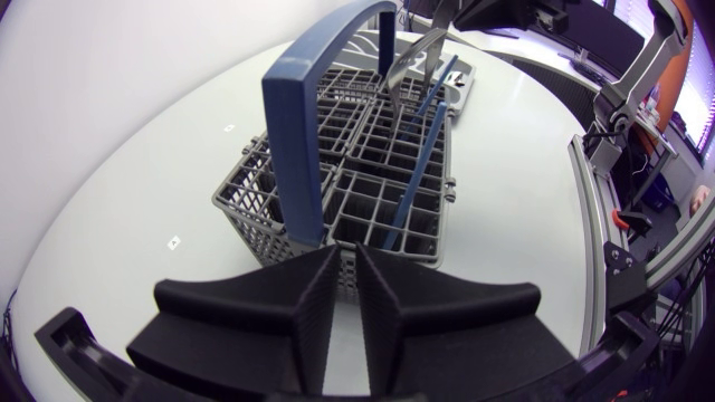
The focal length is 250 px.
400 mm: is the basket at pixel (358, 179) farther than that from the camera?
No.
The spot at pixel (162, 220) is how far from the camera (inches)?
11.0 in.
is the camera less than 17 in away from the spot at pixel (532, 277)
Yes.
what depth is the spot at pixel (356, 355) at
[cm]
18.5 cm.
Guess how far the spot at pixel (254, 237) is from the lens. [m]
0.168 m.
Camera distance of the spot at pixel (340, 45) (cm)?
9.5 cm.
